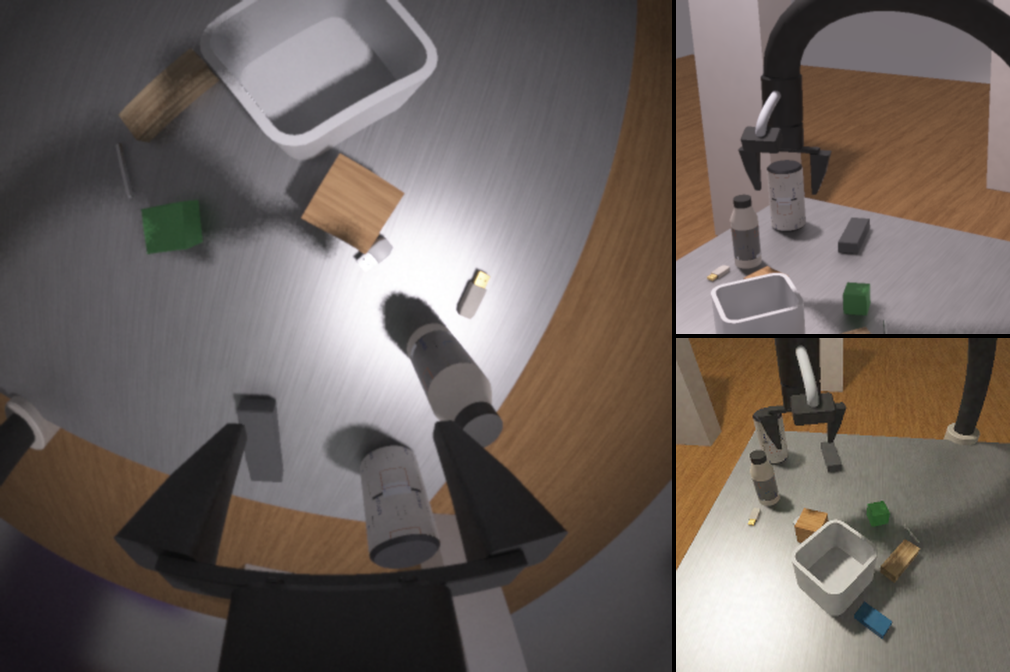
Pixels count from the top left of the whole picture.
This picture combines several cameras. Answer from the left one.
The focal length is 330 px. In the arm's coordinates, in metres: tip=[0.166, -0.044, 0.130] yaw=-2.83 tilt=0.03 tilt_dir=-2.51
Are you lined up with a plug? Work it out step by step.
Plug: at (376, 253)
Spot straight below the gripper: (333, 310)
Error right in the picture: about 0.033 m
Error up in the picture: about 0.049 m
Picture right, in the arm's axes = (cos(yaw), sin(yaw)) = (cos(-2.83), sin(-2.83)) = (-0.952, -0.307)
Picture up, in the arm's axes = (-sin(yaw), cos(yaw)) = (0.307, -0.952)
Move = error right * picture right + error up * picture up = 0.033 * (-0.952, -0.307) + 0.049 * (0.307, -0.952) = (-0.016, -0.057) m
New position = tip + move = (0.166, -0.044) + (-0.016, -0.057) = (0.150, -0.101) m
Length of the move = sqrt((-0.016)^2 + (-0.057)^2) = 0.059 m
Lined up (within 0.02 m)? 0.059 >= 0.02, so no
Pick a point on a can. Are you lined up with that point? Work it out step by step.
Can: at (396, 509)
Spot straight below the gripper: (333, 310)
Error right in the picture: about 0.051 m
Error up in the picture: about -0.155 m
Picture right, in the arm's axes = (cos(yaw), sin(yaw)) = (cos(-2.83), sin(-2.83)) = (-0.952, -0.307)
Picture up, in the arm's axes = (-sin(yaw), cos(yaw)) = (0.307, -0.952)
Move = error right * picture right + error up * picture up = 0.051 * (-0.952, -0.307) + (-0.155) * (0.307, -0.952) = (-0.096, 0.132) m
New position = tip + move = (0.166, -0.044) + (-0.096, 0.132) = (0.070, 0.088) m
Length of the move = sqrt((-0.096)^2 + 0.132^2) = 0.163 m
Lined up (within 0.02 m)? 0.163 >= 0.02, so no
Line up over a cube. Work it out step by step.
Cube: at (353, 204)
Spot straight below the gripper: (333, 310)
Error right in the picture: about 0.013 m
Error up in the picture: about 0.088 m
Picture right, in the arm's axes = (cos(yaw), sin(yaw)) = (cos(-2.83), sin(-2.83)) = (-0.952, -0.307)
Picture up, in the arm's axes = (-sin(yaw), cos(yaw)) = (0.307, -0.952)
Move = error right * picture right + error up * picture up = 0.013 * (-0.952, -0.307) + 0.088 * (0.307, -0.952) = (0.015, -0.088) m
New position = tip + move = (0.166, -0.044) + (0.015, -0.088) = (0.181, -0.132) m
Length of the move = sqrt(0.015^2 + (-0.088)^2) = 0.089 m
Lined up before moving (within 0.02 m)? 0.089 >= 0.02, so no
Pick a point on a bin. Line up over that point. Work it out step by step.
Bin: at (318, 66)
Spot straight below the gripper: (333, 310)
Error right in the picture: about -0.009 m
Error up in the picture: about 0.200 m
Picture right, in the arm's axes = (cos(yaw), sin(yaw)) = (cos(-2.83), sin(-2.83)) = (-0.952, -0.307)
Picture up, in the arm's axes = (-sin(yaw), cos(yaw)) = (0.307, -0.952)
Move = error right * picture right + error up * picture up = -0.009 * (-0.952, -0.307) + 0.200 * (0.307, -0.952) = (0.070, -0.188) m
New position = tip + move = (0.166, -0.044) + (0.070, -0.188) = (0.236, -0.232) m
Length of the move = sqrt(0.070^2 + (-0.188)^2) = 0.201 m
Lined up before moving (within 0.02 m)? 0.201 >= 0.02, so no
